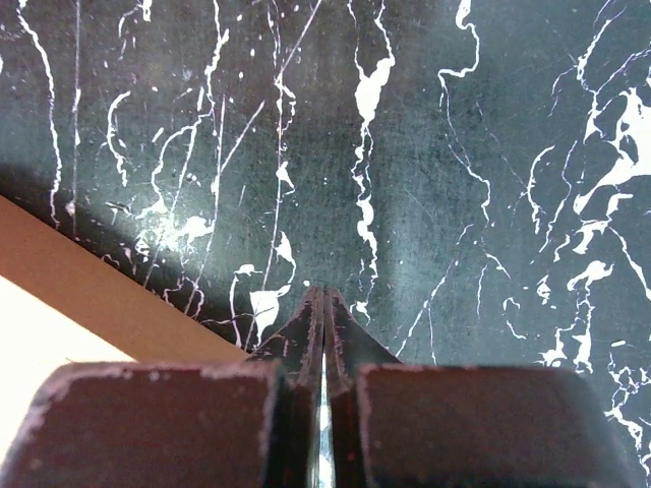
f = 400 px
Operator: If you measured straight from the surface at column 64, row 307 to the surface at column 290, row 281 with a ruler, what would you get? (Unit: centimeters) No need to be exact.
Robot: Straight line: 9 centimeters.
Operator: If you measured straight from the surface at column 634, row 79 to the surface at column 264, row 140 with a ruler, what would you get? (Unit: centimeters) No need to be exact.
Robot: Straight line: 17 centimeters.
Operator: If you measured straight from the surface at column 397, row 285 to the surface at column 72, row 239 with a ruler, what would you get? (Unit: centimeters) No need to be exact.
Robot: Straight line: 15 centimeters.
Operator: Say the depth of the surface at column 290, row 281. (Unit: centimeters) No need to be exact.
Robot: The depth is 19 centimeters.
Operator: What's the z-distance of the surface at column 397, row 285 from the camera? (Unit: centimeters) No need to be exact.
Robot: I'd say 19 centimeters.
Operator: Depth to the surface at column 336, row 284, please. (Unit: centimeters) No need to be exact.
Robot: About 19 centimeters.
